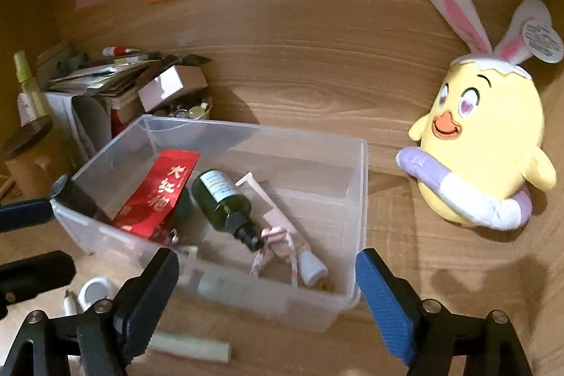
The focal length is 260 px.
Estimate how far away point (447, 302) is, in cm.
17.4
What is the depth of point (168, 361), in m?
0.157
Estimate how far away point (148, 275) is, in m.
0.086
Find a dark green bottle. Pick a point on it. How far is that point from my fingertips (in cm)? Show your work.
Where the fingertips would meet: at (267, 256), depth ≈ 12.9 cm
Dark green bottle: at (223, 203), depth ≈ 22.2 cm
Ahead = object depth - fingertip depth = 22.2 - 12.9 = 9.3 cm
Right of the fingertips ≈ -3.7 cm
Down from the fingertips ≈ -2.0 cm
Straight-line distance = √(ahead² + right² + down²) = √(9.3² + (-3.7)² + (-2.0)²) = 10.2 cm
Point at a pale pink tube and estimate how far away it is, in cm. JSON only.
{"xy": [270, 208], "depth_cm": 25.4}
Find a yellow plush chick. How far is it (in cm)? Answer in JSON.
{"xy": [483, 157], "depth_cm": 16.4}
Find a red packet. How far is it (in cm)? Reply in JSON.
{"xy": [159, 195], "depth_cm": 25.0}
